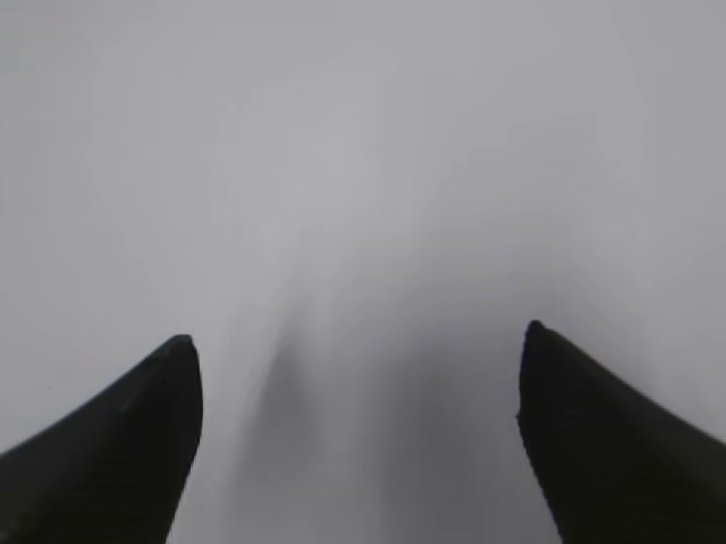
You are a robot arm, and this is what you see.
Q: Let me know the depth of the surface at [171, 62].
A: Approx. 25.9 cm
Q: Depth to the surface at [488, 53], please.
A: Approx. 24.7 cm
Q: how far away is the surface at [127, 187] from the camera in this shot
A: Approx. 22.1 cm
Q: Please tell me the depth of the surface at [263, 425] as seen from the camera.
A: Approx. 17.1 cm
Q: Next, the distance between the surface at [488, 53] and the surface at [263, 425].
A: Approx. 18.2 cm
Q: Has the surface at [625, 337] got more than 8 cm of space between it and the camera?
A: Yes
